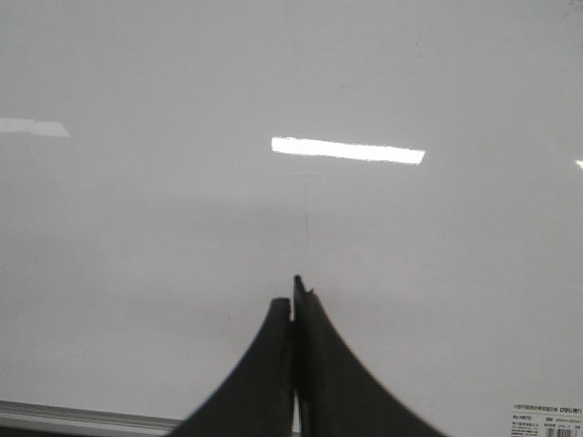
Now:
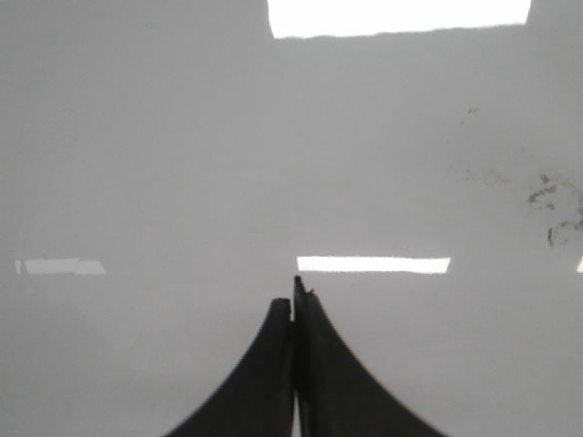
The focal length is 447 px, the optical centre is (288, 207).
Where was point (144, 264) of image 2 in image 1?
[85, 45]
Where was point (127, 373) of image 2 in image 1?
[68, 174]
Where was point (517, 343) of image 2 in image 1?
[524, 165]
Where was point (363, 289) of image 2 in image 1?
[355, 93]
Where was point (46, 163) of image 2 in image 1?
out of view
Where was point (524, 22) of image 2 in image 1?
out of view
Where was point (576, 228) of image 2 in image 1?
out of view
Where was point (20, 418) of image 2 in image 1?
out of view
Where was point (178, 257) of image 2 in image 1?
[129, 39]
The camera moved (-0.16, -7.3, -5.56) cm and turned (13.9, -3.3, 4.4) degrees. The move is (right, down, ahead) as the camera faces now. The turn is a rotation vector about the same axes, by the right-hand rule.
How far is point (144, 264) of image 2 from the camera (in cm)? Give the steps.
Match in image 1: (85, 45)
Lens distortion: small
With the camera's turn undone = (85, 45) rotated by (-13.9, 3.3, -4.4) degrees = (118, 176)
Disparity in y = 176 - 264 = -88 px
Pixels from centre = 176 - 207 = -31 px
Depth = (focal length * move down - pixels from centre * move ahead) / disparity = (447 * (-7.3) - (-31) * (-5.56)) / (-88) = (-3263.1 - 172.36) / (-88) = -3435.46 / (-88) = 39.0 cm
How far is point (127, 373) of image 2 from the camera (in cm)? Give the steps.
Match in image 1: (68, 174)
Lens distortion: small
With the camera's turn undone = (68, 174) rotated by (-13.9, 3.3, -4.4) degrees = (98, 299)
Disparity in y = 299 - 373 = -74 px
Pixels from centre = 299 - 207 = 92 px
Depth = (focal length * move down - pixels from centre * move ahead) / disparity = (447 * (-7.3) - 92 * (-5.56)) / (-74) = (-3263.1 - (-511.52)) / (-74) = -2751.58 / (-74) = 37.2 cm
